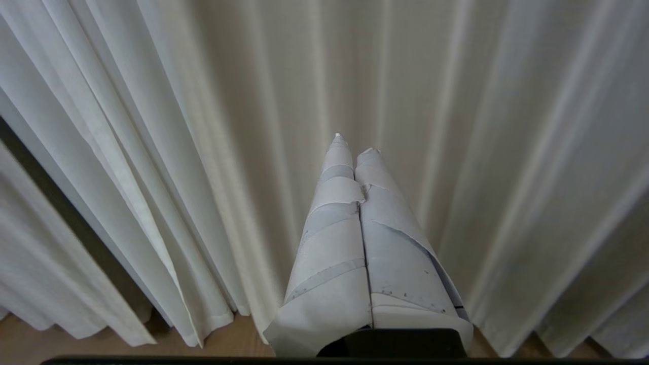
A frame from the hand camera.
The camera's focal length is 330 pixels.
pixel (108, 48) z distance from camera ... 57.2cm.
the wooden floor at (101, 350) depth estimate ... 120.5cm.
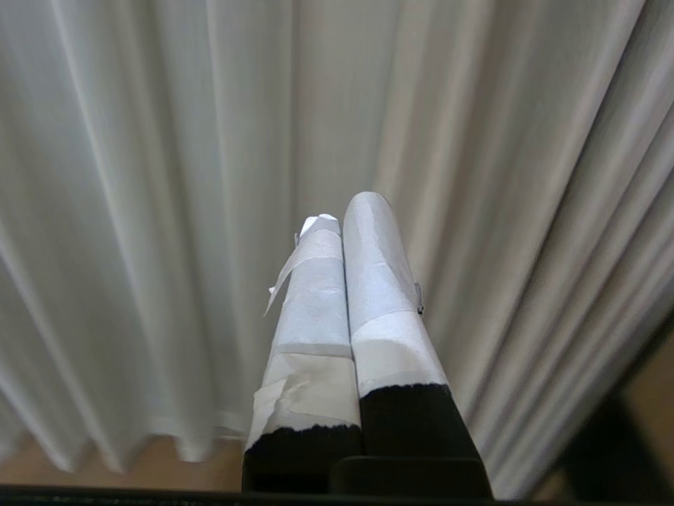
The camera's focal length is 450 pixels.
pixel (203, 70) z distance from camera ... 54.8cm.
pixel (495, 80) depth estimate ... 48.2cm.
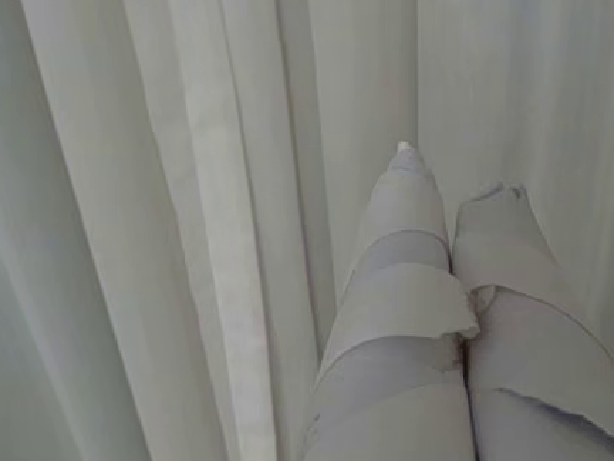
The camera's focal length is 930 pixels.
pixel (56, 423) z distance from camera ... 96.8cm.
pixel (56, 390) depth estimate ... 93.8cm.
